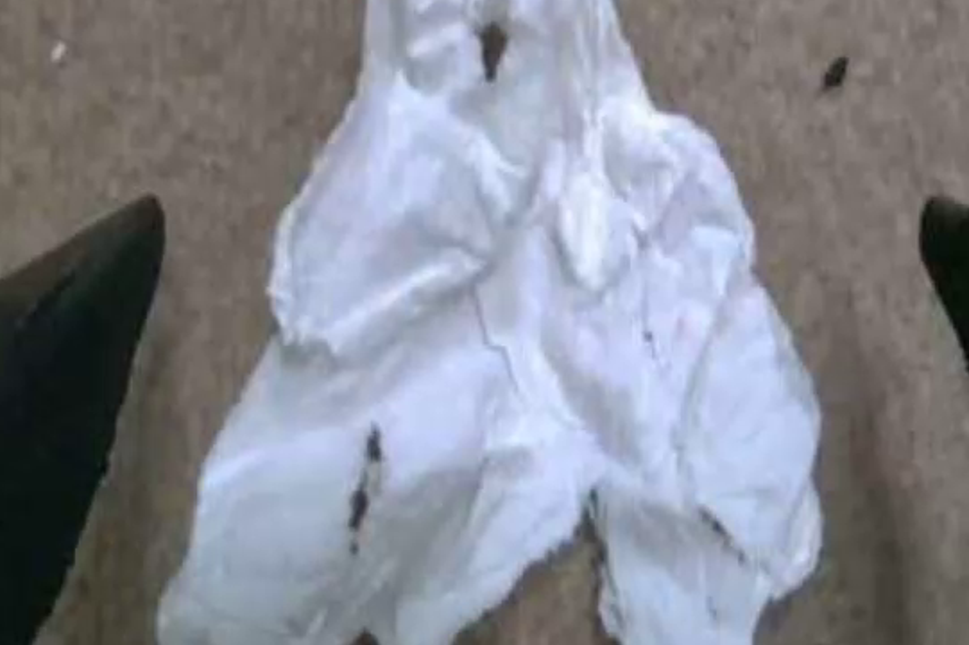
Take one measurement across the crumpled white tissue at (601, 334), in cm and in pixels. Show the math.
True span ≈ 7.3 cm
Edge pixels: (273, 246), (816, 393)
Span in the image = √((816 - 273)² + (393 - 246)²) = 563 px
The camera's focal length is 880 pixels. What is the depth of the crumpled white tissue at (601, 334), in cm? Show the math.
Depth = focal length · true span / span in the image = 880 · 7.3 / 563 = 11.4 cm
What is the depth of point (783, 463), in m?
0.115
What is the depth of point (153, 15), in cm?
14.1
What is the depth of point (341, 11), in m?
0.142
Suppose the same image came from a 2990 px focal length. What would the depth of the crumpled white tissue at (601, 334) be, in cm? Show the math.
Depth = focal length · true span / span in the image = 2990 · 7.3 / 563 = 38.8 cm
